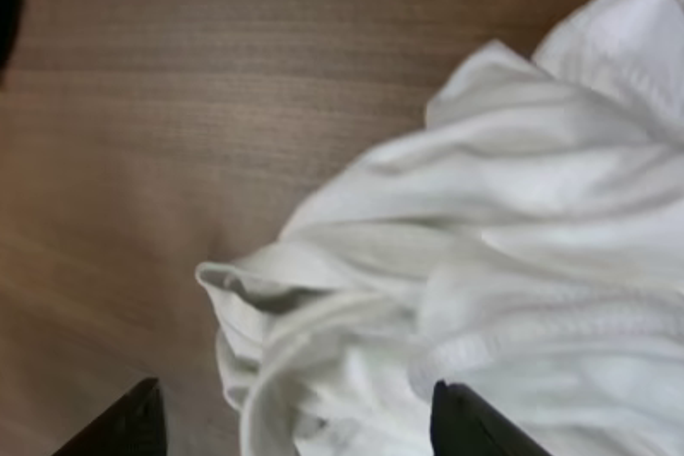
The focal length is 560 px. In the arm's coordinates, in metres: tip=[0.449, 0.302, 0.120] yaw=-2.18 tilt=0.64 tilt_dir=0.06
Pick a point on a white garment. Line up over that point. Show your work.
White garment: at (585, 252)
Going straight down, the gripper lands at: (417, 337)
Error right in the picture ~ 0.045 m
Error up in the picture ~ 0.025 m
Picture right, in the arm's axes = (cos(yaw), sin(yaw)) = (cos(-2.18), sin(-2.18)) = (-0.572, -0.820)
Picture up, in the arm's axes = (-sin(yaw), cos(yaw)) = (0.820, -0.572)
Move = error right * picture right + error up * picture up = 0.045 * (-0.572, -0.820) + 0.025 * (0.820, -0.572) = (-0.005, -0.051) m
Target = tip + move = (0.449, 0.302) + (-0.005, -0.051) = (0.444, 0.251) m
Length of the move = sqrt((-0.005)**2 + (-0.051)**2) = 0.051 m
Lined up before moving (within 0.02 m)? 0.051 >= 0.02, so no
